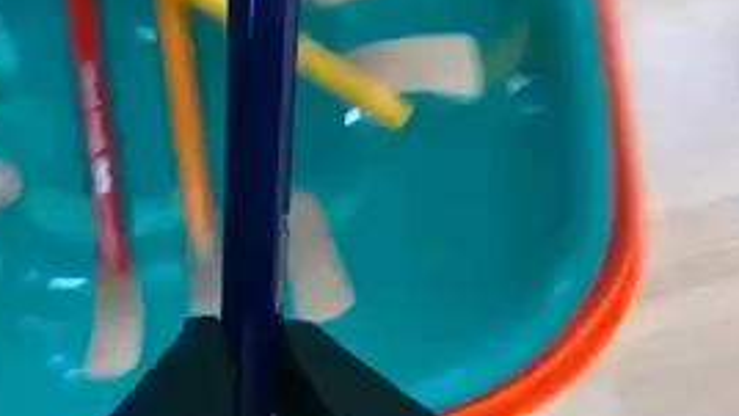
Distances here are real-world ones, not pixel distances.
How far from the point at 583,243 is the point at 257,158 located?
8.0cm

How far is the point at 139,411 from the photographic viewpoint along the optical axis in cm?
7.7

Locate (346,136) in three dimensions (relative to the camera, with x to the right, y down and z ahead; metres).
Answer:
(-0.007, -0.019, 0.244)

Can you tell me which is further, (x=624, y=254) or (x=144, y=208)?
(x=144, y=208)

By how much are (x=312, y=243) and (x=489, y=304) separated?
3.13 inches

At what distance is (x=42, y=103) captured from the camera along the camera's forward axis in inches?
9.16

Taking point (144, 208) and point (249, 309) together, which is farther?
point (144, 208)

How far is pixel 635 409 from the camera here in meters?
0.277

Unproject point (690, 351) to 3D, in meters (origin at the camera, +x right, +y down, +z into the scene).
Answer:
(0.089, 0.041, 0.276)

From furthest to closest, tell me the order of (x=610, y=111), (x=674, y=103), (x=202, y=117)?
(x=674, y=103) → (x=202, y=117) → (x=610, y=111)

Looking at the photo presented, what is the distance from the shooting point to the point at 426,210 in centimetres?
22.5

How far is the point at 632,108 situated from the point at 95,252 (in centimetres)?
15.1

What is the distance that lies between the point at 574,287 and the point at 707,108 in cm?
12.1

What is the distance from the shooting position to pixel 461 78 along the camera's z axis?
0.809 ft

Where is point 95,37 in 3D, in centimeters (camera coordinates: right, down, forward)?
(-7.3, -4.6, 22.9)

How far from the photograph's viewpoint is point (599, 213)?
0.158 metres

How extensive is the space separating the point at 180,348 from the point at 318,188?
0.155m

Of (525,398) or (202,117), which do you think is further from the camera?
(202,117)

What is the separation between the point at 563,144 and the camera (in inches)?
6.29

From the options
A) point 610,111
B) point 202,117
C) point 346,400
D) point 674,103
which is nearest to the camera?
point 346,400

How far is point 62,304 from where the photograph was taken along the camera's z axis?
0.237 meters

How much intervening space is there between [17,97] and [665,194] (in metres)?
0.180

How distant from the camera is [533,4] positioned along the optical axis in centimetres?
16.0
